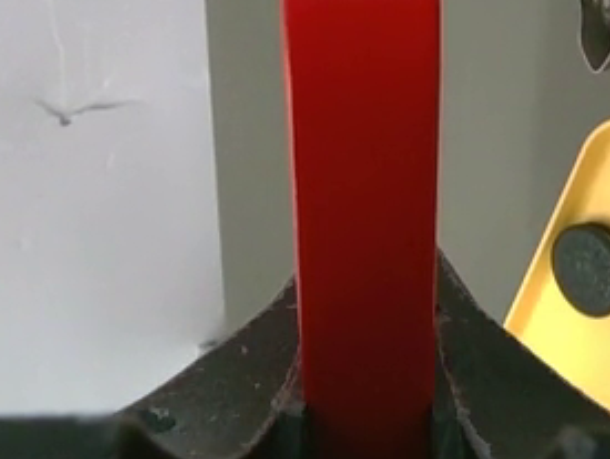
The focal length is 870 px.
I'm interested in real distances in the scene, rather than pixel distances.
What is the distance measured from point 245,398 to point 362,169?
0.083ft

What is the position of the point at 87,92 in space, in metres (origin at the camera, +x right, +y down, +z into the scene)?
(-0.197, -0.127, 0.810)

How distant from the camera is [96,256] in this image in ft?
2.828

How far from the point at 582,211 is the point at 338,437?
15.08 inches

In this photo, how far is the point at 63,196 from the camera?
2.722ft

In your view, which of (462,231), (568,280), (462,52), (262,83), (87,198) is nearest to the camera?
(568,280)

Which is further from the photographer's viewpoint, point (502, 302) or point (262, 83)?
point (262, 83)

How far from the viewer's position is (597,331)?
43.6 cm

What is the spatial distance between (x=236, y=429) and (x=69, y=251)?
2.635ft

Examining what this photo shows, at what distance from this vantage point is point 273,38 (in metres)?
0.677

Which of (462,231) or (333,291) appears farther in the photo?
(462,231)

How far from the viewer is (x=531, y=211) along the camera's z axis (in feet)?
1.515

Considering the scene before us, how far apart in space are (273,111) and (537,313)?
1.003 feet

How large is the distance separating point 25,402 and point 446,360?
84.1cm

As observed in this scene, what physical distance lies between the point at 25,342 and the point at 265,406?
0.820 m

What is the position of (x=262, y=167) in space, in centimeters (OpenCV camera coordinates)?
(-3.4, -5.3, 74.0)

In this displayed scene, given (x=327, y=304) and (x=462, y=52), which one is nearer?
(x=327, y=304)

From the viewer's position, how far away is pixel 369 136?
6.9 centimetres

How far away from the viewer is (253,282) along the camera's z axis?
80.2 centimetres

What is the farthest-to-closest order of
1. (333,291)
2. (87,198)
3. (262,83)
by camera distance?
(87,198), (262,83), (333,291)

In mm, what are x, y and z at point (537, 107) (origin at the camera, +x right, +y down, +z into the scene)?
(121, -63, 440)

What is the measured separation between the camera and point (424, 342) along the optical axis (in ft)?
0.252

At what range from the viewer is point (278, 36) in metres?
0.668
